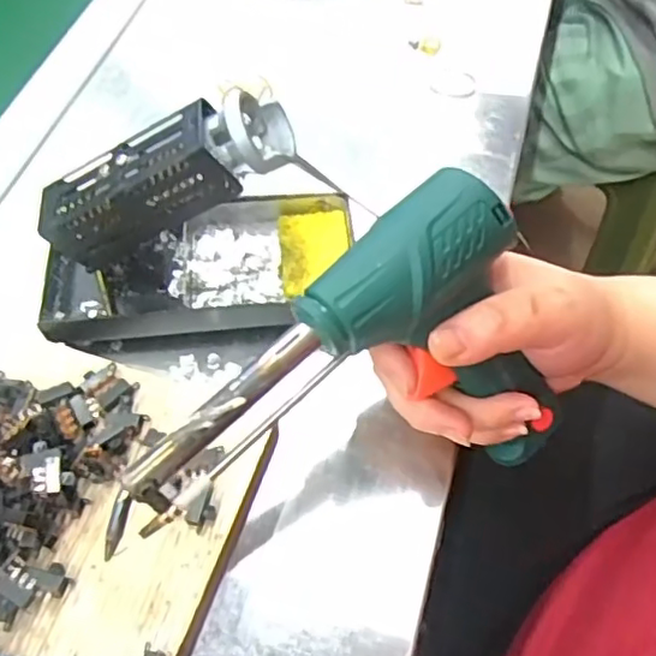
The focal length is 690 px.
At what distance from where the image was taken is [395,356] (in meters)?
0.288

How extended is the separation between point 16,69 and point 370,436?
3.547 feet

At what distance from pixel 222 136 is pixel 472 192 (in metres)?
0.110

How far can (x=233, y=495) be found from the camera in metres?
0.308

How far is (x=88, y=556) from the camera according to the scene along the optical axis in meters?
0.297

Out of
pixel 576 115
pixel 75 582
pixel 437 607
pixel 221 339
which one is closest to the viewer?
pixel 75 582

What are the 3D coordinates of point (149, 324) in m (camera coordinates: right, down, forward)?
(-0.092, -0.002, 0.359)

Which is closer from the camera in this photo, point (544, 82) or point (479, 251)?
point (479, 251)

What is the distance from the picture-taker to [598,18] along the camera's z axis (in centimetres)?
75.9

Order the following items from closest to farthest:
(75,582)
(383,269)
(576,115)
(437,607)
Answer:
(383,269) → (75,582) → (437,607) → (576,115)

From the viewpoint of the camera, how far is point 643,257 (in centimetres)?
112.8

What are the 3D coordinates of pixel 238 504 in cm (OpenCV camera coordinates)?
(-4.0, 7.8, 30.7)

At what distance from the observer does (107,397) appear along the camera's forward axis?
331 mm

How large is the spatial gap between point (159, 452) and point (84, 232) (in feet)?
0.442

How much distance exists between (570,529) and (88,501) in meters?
0.354

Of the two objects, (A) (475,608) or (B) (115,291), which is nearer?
(B) (115,291)

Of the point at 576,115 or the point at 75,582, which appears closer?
the point at 75,582

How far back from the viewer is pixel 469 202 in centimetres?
26.3

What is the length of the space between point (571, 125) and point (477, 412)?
1.727ft

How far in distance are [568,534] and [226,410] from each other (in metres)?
0.355

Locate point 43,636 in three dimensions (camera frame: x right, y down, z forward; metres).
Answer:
(-0.115, 0.125, 0.281)

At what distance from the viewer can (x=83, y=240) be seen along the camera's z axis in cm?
33.0

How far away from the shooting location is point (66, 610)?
286 mm
